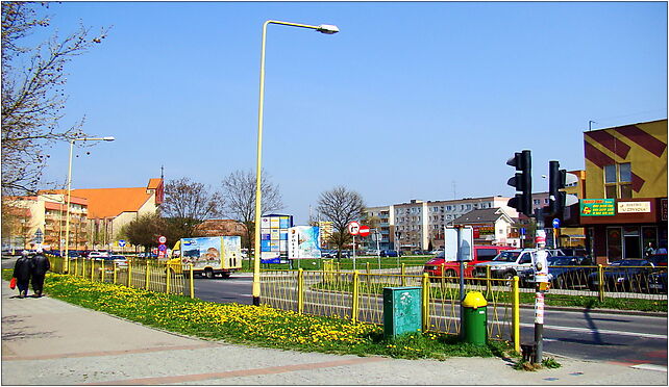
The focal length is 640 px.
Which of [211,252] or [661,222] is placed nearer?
[661,222]

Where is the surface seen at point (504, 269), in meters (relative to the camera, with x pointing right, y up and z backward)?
(7.69, -3.46, -29.08)

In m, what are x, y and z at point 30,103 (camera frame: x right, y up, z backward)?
(-5.04, 1.50, -10.69)

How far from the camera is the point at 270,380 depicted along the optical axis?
8.52 m

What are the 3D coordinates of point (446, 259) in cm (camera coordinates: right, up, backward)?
(205, -121, -1177)

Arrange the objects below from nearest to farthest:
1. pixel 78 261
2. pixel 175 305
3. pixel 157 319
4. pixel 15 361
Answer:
pixel 15 361
pixel 157 319
pixel 175 305
pixel 78 261

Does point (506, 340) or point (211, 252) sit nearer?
point (506, 340)

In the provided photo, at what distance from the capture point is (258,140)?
1683 cm

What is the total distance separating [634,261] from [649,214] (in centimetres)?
882

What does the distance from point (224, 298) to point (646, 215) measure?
21.0 m

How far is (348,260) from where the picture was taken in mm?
52219

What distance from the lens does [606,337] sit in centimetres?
1319

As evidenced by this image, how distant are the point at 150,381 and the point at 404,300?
15.3 feet

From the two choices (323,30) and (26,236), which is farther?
(26,236)

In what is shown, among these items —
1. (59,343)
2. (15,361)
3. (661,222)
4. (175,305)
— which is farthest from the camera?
(661,222)

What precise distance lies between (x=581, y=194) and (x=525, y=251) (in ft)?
78.8

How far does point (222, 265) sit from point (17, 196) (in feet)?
99.5

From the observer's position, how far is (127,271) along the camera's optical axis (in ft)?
90.8

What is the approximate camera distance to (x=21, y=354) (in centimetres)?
1063

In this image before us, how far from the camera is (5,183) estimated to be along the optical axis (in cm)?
1125

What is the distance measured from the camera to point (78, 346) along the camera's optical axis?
38.0 ft

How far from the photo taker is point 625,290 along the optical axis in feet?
67.3

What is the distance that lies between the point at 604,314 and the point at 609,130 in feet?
69.4
